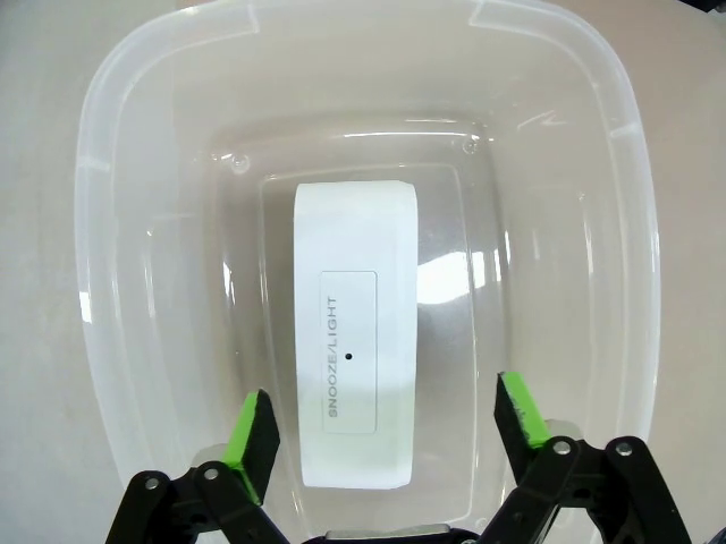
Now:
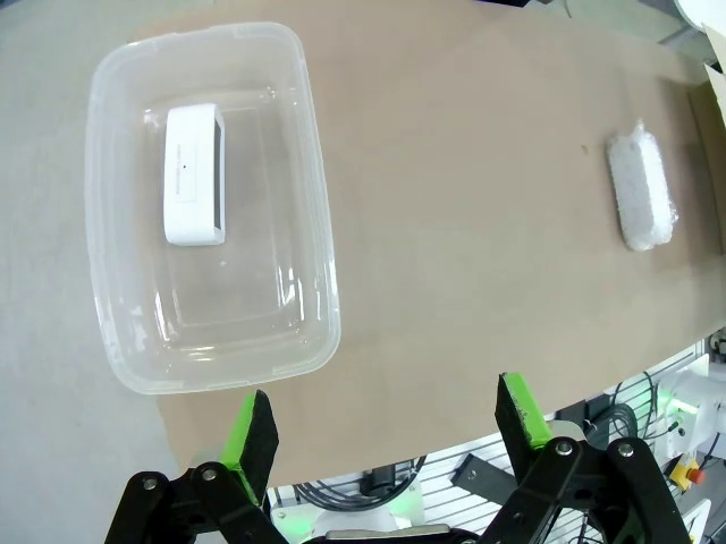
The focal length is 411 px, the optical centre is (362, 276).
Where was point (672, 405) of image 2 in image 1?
out of view
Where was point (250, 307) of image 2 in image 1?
[424, 510]
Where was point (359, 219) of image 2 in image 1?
[600, 373]
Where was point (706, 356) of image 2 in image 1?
out of view
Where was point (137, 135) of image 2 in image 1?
[209, 207]
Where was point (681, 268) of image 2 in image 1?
out of view
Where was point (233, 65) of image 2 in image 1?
[432, 78]
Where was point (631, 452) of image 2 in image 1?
on the gripper
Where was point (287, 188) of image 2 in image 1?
[506, 327]
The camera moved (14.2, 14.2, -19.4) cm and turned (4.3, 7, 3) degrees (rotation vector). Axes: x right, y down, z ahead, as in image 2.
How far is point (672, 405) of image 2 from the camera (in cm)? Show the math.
In image 1: out of view, so can't triangulate
Depth: about 71.6 cm
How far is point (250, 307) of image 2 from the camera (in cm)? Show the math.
In image 1: (424, 510)
Lens distortion: too large to triangulate
Depth: about 43.1 cm
